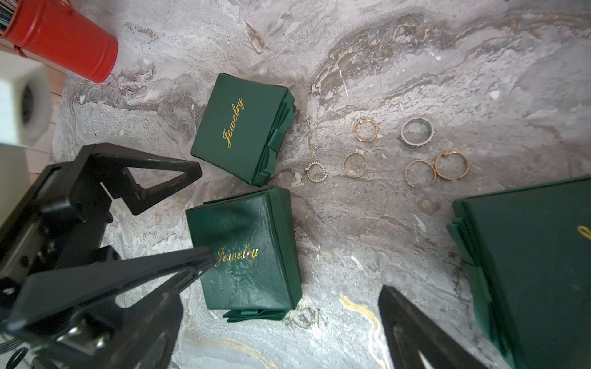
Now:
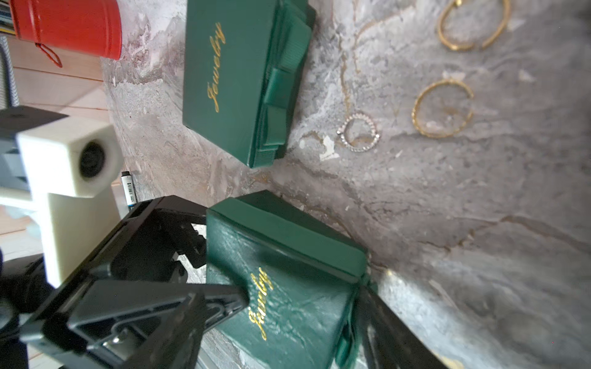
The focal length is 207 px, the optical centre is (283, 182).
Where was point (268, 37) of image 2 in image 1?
[275, 113]
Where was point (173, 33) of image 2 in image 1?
[181, 84]
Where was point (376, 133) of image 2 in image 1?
[325, 173]
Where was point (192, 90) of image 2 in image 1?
[208, 128]
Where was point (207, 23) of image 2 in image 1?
[232, 93]
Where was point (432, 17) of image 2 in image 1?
[351, 125]
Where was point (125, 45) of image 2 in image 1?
[115, 75]
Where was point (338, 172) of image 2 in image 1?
[302, 194]
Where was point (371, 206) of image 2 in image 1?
[321, 215]
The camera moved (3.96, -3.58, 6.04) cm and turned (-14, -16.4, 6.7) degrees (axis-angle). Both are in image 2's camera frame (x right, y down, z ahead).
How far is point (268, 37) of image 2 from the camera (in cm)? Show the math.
In image 1: (275, 113)
Lens distortion: small, but non-square pixels can throw off triangulation
Depth: about 9.5 cm
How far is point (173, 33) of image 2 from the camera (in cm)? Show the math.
In image 1: (181, 84)
Lens distortion: small, but non-square pixels can throw off triangulation
Depth: about 22.6 cm
